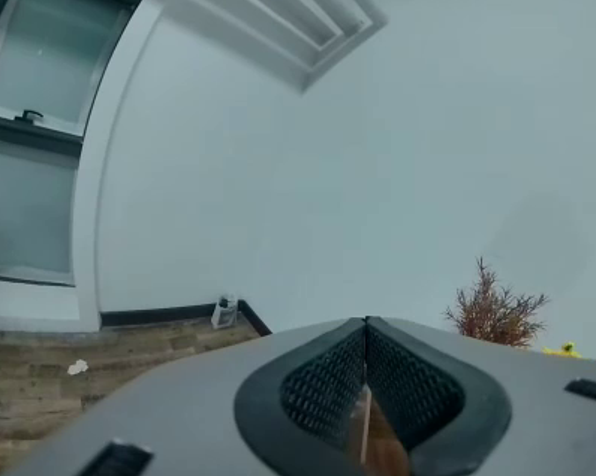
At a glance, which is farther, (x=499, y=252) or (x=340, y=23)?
(x=340, y=23)

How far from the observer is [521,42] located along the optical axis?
0.361 meters

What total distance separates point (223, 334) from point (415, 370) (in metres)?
1.612

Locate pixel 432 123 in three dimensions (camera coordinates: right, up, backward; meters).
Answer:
(0.488, 0.433, -0.677)

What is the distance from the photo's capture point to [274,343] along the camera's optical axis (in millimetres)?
95

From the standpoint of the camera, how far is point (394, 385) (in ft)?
0.279

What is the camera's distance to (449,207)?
0.643m

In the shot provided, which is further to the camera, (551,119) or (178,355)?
(178,355)

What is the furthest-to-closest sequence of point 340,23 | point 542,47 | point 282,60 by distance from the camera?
point 282,60
point 340,23
point 542,47

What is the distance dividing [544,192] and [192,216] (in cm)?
157.0

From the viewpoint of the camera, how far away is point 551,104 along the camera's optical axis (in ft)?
1.109

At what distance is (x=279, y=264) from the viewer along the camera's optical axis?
4.510 ft

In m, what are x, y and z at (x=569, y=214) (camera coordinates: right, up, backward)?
(0.756, 0.035, -0.346)

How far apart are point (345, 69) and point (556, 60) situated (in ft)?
3.326

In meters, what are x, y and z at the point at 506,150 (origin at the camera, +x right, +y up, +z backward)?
(0.651, 0.270, -0.481)

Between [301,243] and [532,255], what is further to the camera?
[301,243]

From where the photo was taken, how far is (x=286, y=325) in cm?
132.3

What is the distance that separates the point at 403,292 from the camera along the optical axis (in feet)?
2.570

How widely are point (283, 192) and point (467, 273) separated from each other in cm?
106.4

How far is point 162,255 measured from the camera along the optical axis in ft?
4.156

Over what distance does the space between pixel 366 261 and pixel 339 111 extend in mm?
770

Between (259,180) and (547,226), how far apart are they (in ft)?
4.692

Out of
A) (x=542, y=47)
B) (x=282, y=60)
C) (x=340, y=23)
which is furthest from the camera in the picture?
(x=282, y=60)
